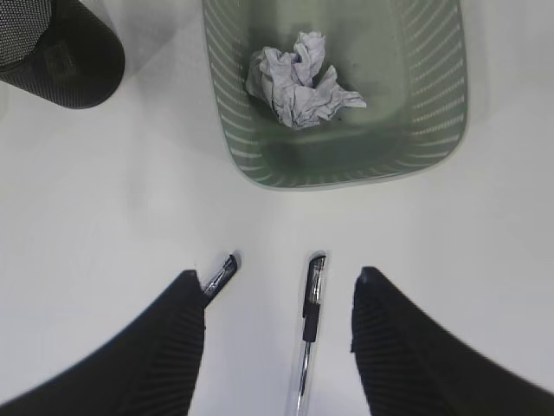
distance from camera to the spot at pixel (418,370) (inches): 2.8
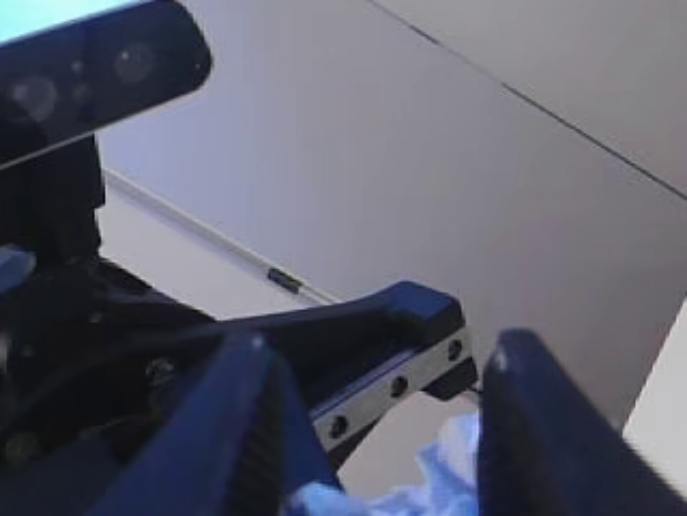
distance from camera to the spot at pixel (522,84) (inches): 58.9
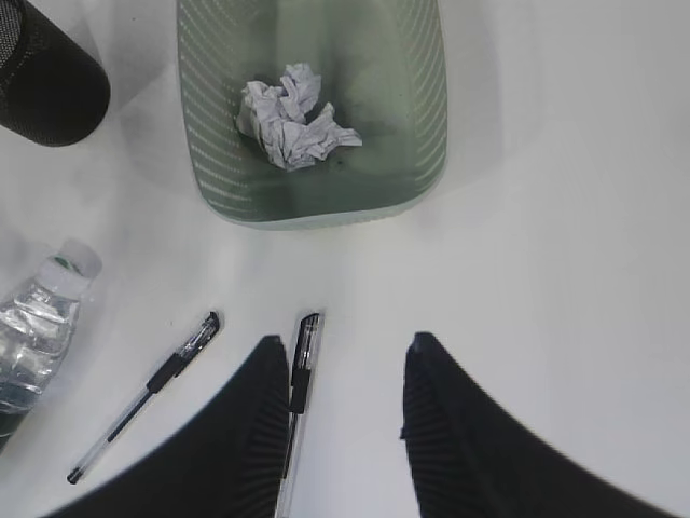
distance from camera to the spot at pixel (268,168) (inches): 15.1
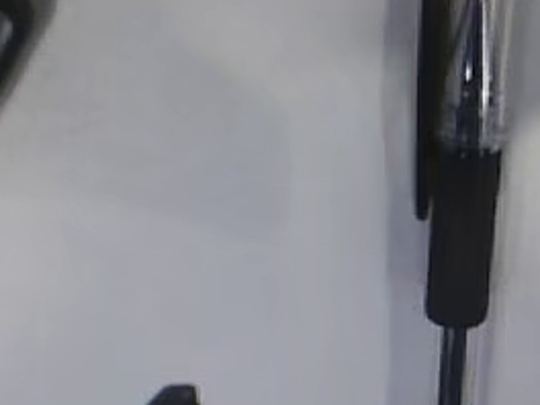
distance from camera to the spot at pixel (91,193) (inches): 6.7
